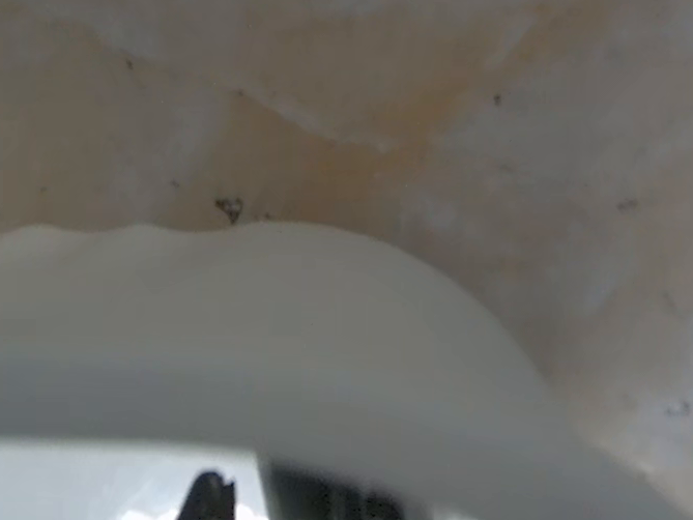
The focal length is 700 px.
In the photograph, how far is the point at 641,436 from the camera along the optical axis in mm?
118

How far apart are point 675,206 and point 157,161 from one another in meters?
0.08

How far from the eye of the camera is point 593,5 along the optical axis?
98mm

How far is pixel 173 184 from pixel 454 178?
4.2cm

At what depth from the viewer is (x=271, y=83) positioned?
0.10 m

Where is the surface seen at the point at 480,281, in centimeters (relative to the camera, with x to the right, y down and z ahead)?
(1.9, 0.2, 11.0)

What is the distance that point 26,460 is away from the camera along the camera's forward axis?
0.12 metres

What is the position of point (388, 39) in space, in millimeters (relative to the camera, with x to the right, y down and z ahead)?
(6, -30, 99)

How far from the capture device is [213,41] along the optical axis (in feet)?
0.33

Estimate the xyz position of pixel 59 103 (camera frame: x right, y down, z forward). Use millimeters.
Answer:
(-44, -23, 101)

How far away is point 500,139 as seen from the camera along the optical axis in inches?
4.09

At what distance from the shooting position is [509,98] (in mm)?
102

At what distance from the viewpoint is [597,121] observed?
0.339 feet

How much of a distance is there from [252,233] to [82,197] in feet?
0.09

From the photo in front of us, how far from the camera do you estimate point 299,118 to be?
0.337 ft

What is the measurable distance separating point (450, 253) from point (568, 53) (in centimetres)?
3.2
